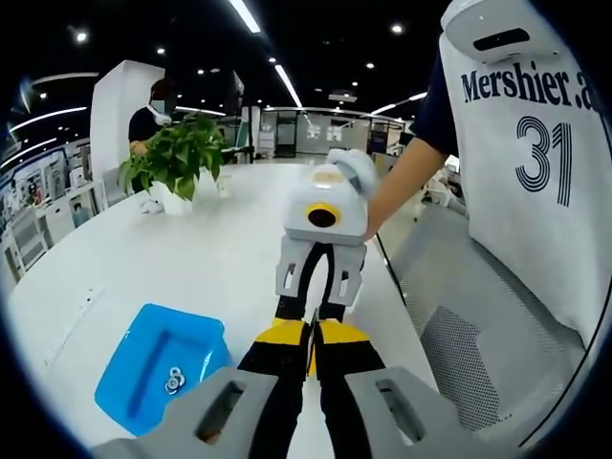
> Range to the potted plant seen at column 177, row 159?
Maybe 46.5 centimetres.
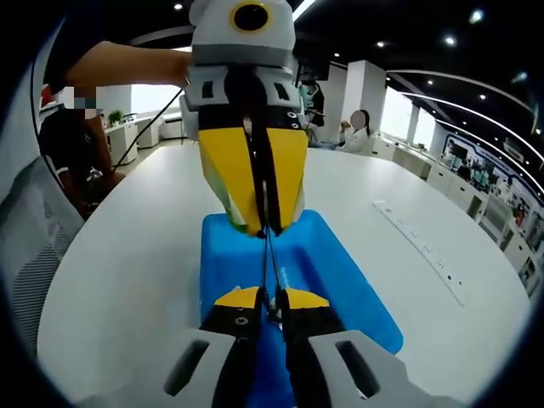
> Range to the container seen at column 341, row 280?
Maybe 14.5 centimetres.
